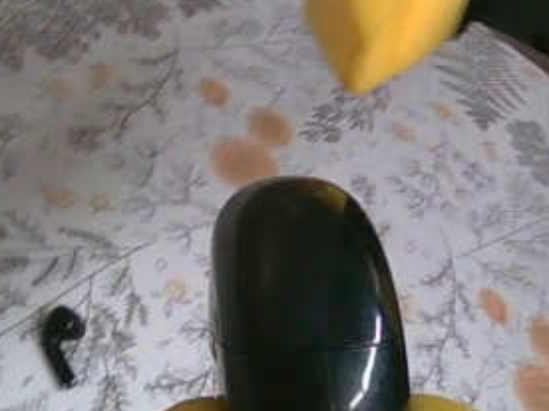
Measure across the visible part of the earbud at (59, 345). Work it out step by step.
True size ≈ 2.5 cm
Edges: (54, 374), (66, 307)
Apparent size = √((66 − 54)² + (374 − 307)²) = 68 px
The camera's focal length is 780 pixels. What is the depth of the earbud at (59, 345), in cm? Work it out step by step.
Depth = focal length × true size / apparent size = 780 × 2.5 / 68 = 28.7 cm
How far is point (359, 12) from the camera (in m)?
0.13
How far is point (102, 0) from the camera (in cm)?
45.8
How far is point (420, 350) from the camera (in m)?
0.39
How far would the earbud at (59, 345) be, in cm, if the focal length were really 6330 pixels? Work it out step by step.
Depth = focal length × true size / apparent size = 6330 × 2.5 / 68 = 232.7 cm
